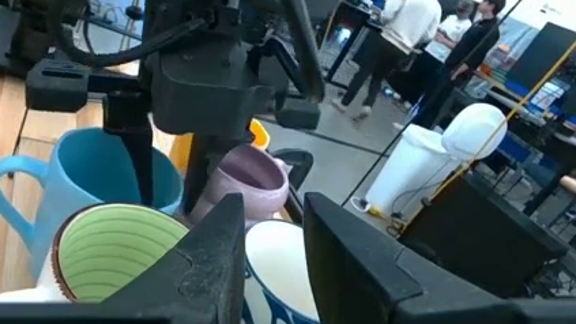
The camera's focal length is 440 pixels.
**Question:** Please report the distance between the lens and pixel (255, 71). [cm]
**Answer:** 27.6 cm

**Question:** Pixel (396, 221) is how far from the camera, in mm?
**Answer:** 2980 mm

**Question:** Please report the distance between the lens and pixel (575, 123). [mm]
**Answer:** 2679 mm

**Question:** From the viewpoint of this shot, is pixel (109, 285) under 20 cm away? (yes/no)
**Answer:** no

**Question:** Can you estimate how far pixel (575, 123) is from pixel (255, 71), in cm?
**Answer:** 291.0 cm

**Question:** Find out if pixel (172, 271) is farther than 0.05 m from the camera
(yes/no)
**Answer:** yes

